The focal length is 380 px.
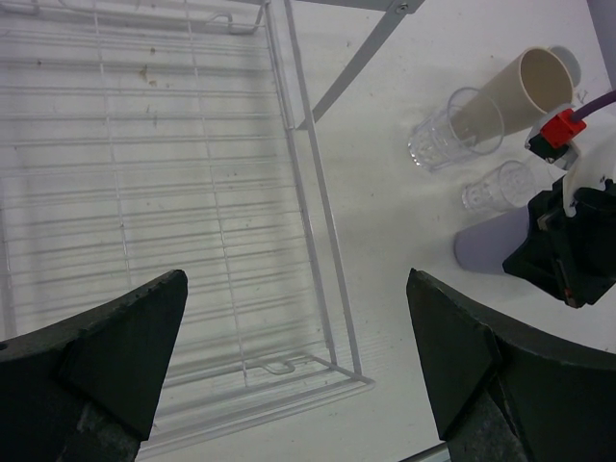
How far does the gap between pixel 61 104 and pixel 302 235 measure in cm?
27.9

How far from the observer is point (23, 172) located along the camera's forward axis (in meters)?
0.346

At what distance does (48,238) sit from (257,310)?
0.209 meters

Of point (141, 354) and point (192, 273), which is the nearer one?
point (141, 354)

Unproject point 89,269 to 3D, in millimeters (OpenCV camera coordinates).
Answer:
(-212, 34, 350)

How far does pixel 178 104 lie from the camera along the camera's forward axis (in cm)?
40.8

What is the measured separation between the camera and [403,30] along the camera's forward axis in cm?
54.3

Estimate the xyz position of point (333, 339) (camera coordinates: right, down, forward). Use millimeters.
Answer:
(22, 119, 423)

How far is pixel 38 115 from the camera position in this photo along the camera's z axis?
0.357 metres

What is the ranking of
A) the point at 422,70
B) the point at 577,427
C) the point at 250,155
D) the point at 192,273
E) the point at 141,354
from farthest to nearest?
the point at 422,70
the point at 250,155
the point at 192,273
the point at 141,354
the point at 577,427

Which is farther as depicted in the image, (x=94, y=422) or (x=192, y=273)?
(x=192, y=273)

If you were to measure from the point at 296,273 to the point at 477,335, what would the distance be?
0.339 meters

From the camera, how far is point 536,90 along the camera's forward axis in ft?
1.558

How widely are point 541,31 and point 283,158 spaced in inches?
21.78

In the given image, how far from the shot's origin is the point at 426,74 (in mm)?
544

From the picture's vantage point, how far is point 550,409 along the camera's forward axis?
0.065 metres

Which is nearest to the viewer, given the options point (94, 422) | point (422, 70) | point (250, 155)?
point (94, 422)

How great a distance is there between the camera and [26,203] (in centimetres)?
34.2

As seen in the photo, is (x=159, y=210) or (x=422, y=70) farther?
(x=422, y=70)

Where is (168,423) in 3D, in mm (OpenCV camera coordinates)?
(-136, 177, 349)

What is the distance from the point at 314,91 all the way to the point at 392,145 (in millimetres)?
124

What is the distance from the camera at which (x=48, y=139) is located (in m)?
0.358

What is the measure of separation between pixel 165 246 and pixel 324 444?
0.267 m
